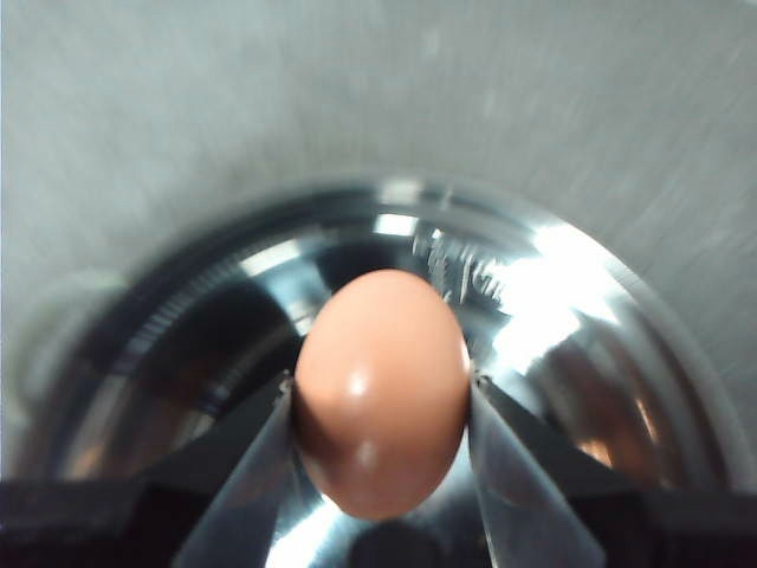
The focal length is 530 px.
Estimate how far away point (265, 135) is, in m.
0.402
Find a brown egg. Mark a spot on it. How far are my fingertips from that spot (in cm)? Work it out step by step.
Where the fingertips would meet: pixel (387, 385), depth ≈ 13.4 cm
Brown egg: pixel (382, 366), depth ≈ 11.2 cm
Ahead = object depth − fingertip depth = 11.2 − 13.4 = -2.2 cm
Right of the fingertips ≈ -0.1 cm
Down from the fingertips ≈ -0.8 cm
Distance = √(ahead² + right² + down²) = √((-2.2)² + (-0.1)² + (-0.8)²) = 2.3 cm
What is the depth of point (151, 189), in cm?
39.0
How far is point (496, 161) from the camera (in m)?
0.372
